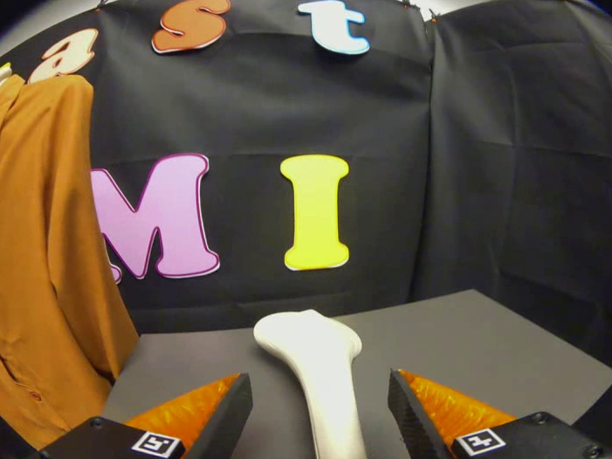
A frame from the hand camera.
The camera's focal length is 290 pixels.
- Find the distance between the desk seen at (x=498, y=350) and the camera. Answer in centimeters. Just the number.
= 24.8
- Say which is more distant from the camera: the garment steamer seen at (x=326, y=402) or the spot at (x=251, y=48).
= spot at (x=251, y=48)
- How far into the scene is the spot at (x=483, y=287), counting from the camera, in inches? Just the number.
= 27.2
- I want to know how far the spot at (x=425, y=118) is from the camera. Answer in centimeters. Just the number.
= 75.7
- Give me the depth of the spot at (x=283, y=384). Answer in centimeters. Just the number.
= 24.1
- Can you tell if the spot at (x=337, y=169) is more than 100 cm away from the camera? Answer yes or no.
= no
